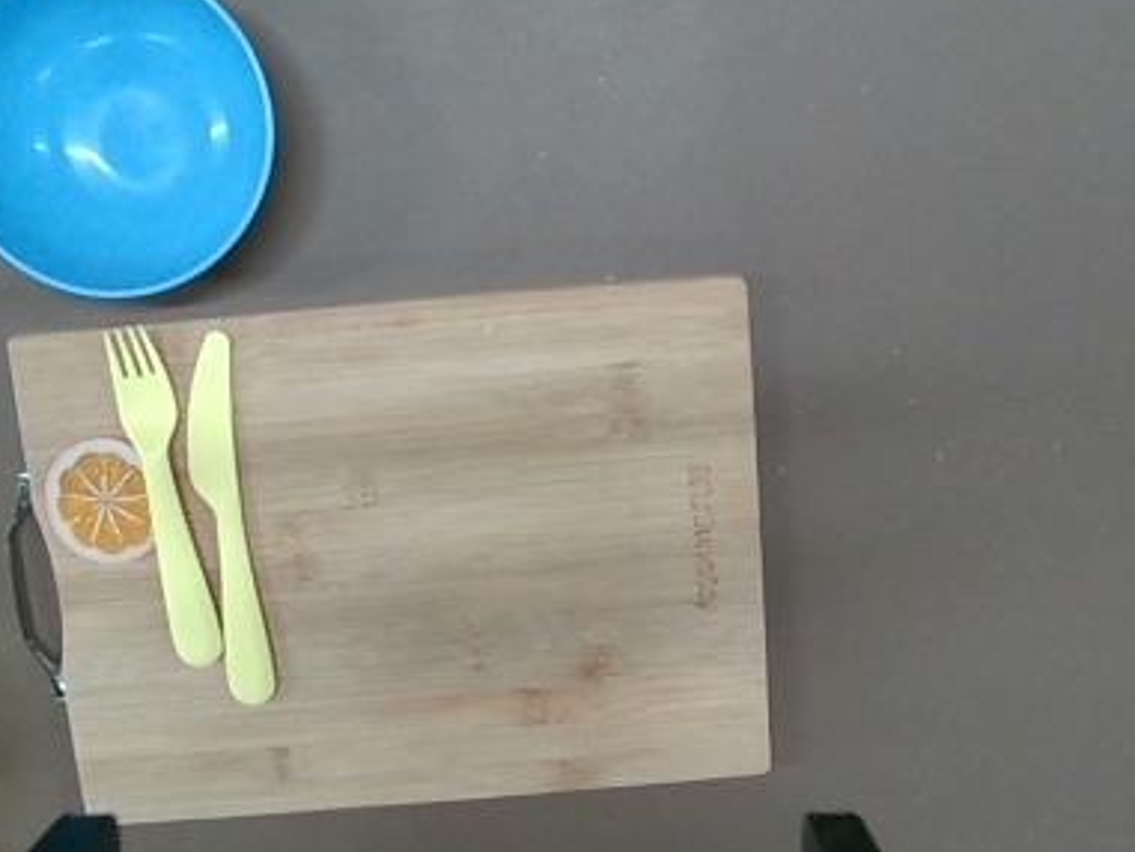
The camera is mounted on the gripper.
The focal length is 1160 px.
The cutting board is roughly 32.4 cm across.
